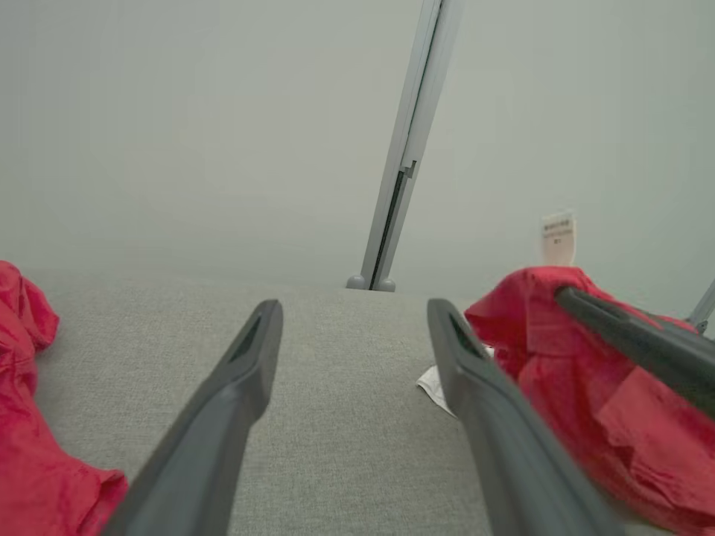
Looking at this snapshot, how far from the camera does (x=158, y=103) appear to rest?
2.033ft

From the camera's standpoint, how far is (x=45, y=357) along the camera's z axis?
0.266 metres

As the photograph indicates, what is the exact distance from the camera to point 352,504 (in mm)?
206

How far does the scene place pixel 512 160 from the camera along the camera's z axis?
30.56 inches

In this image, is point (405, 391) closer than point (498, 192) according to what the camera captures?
Yes

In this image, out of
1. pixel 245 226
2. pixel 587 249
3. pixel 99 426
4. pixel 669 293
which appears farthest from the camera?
pixel 669 293

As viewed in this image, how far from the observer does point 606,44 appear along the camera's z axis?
70.4 cm

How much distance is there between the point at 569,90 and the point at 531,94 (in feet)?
0.274

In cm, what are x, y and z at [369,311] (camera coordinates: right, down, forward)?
(1.5, 5.1, 42.9)

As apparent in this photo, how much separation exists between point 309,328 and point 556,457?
12.53 inches

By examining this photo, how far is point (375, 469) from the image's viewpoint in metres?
0.229

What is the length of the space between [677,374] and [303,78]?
26.11 inches

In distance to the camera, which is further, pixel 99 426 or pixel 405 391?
pixel 405 391

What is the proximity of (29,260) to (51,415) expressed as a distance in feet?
2.103

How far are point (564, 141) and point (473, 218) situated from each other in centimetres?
24.7

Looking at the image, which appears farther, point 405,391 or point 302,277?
point 302,277

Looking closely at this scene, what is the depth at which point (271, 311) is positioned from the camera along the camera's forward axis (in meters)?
0.098

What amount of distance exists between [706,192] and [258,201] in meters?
1.093

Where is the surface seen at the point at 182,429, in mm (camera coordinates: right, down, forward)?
(-32, 30, 66)

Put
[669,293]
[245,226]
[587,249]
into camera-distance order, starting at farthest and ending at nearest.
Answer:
[669,293] > [587,249] > [245,226]

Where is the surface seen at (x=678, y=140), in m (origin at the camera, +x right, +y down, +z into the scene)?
(0.737, -0.295, 0.816)

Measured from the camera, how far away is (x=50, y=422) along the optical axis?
217 mm

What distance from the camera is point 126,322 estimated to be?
32.3cm
